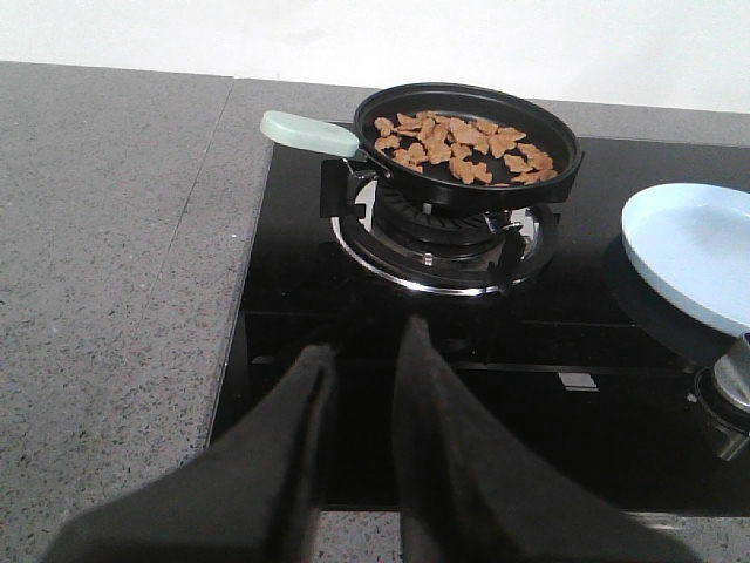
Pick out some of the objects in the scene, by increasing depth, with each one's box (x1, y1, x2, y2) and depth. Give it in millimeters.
black frying pan: [261, 83, 581, 213]; 363 mm
brown food piece: [449, 157, 475, 184]; 408 mm
black gas stove: [213, 137, 750, 516]; 409 mm
brown food piece: [472, 162, 492, 184]; 410 mm
brown food piece: [511, 169, 558, 184]; 411 mm
brown food piece: [407, 142, 429, 164]; 425 mm
brown food piece: [425, 142, 452, 164]; 425 mm
brown food piece: [503, 154, 533, 172]; 426 mm
brown food piece: [450, 143, 472, 160]; 427 mm
brown food piece: [518, 143, 553, 171]; 435 mm
brown food piece: [374, 135, 401, 151]; 439 mm
brown food piece: [449, 117, 488, 148]; 441 mm
brown food piece: [417, 117, 436, 141]; 452 mm
brown food piece: [489, 129, 516, 158]; 453 mm
brown food piece: [374, 117, 395, 137]; 454 mm
brown food piece: [396, 113, 422, 131]; 462 mm
brown food piece: [473, 120, 499, 135]; 473 mm
white plate: [622, 183, 750, 337]; 480 mm

